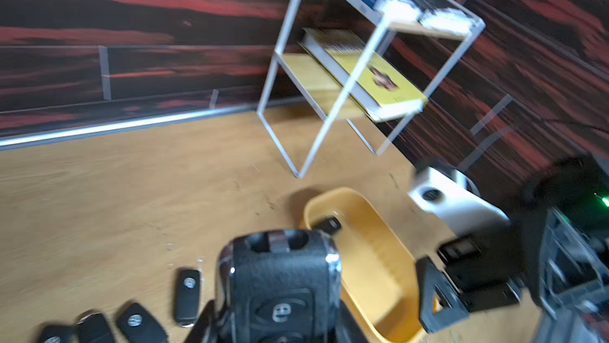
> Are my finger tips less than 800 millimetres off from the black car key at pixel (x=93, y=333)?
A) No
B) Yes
B
